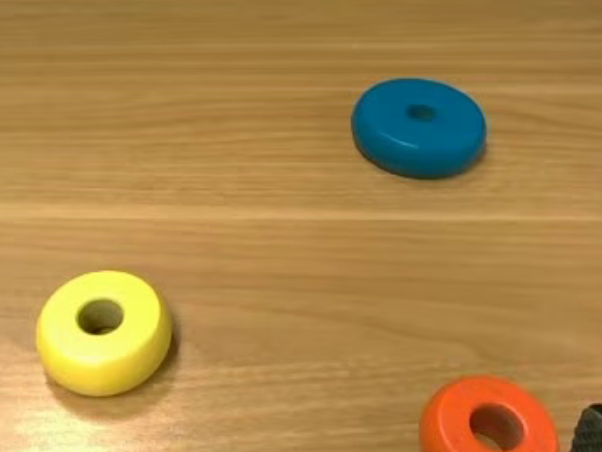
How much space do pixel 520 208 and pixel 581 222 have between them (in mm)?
27

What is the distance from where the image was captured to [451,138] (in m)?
0.335

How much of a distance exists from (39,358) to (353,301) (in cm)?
12.3

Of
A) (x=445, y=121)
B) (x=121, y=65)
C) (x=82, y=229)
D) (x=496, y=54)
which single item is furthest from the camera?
(x=496, y=54)

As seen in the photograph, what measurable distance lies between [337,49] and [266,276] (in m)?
0.197

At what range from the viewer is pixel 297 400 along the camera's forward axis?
0.243 m

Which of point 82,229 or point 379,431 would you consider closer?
point 379,431

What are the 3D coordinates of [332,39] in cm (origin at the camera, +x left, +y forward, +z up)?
(-2.0, 43.6, 11.9)

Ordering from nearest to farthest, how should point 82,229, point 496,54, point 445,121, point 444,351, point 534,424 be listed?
1. point 534,424
2. point 444,351
3. point 82,229
4. point 445,121
5. point 496,54

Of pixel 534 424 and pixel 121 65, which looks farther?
pixel 121 65

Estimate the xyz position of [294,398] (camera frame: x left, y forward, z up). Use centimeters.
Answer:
(0.3, 24.3, -6.1)

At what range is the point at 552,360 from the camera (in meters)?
0.266

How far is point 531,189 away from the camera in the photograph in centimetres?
34.0

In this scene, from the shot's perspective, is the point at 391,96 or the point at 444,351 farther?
the point at 391,96

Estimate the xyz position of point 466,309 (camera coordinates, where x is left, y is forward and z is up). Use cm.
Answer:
(-6.6, 28.1, -3.3)

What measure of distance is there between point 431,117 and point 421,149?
0.030 m

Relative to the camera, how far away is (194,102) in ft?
1.229

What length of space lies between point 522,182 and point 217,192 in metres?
0.150

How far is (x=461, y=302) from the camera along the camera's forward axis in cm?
28.3

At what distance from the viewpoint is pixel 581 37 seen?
1.511ft

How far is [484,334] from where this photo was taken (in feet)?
0.893

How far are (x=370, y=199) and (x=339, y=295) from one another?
63 mm

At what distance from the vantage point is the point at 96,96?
372mm
